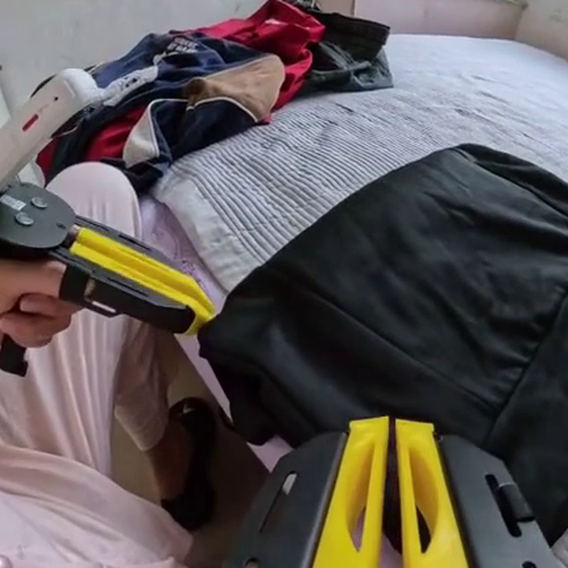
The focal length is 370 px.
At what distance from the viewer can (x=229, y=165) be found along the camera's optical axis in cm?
52.3

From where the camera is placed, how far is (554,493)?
166 millimetres

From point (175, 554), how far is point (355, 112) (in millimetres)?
710

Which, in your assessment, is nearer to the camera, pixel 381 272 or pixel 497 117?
pixel 381 272

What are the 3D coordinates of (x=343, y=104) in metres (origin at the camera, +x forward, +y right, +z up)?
(0.696, 0.090, 0.346)

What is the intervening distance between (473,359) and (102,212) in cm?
39.8

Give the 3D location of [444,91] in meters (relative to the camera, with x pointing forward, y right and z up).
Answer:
(0.794, 0.328, 0.475)

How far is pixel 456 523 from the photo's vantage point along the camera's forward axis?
6.1 centimetres

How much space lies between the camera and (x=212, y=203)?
17.68 inches

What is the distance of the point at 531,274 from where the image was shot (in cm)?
29.3

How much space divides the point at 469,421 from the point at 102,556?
0.295m

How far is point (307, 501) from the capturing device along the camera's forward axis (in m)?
0.075

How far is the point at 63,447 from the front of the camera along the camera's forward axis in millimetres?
311

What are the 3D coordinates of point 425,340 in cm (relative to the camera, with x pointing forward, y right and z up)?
(26.4, 10.5, -3.9)

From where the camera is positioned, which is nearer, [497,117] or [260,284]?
[260,284]

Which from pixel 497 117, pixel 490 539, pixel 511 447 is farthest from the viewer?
pixel 497 117

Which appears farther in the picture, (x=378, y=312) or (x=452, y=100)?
(x=452, y=100)

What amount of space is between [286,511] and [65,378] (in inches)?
13.42

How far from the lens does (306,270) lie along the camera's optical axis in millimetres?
319

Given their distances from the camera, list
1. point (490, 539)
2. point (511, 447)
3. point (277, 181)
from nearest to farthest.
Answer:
point (490, 539), point (511, 447), point (277, 181)

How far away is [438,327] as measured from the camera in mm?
271

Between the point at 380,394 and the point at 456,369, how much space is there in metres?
0.061

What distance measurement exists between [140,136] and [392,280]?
43.4cm
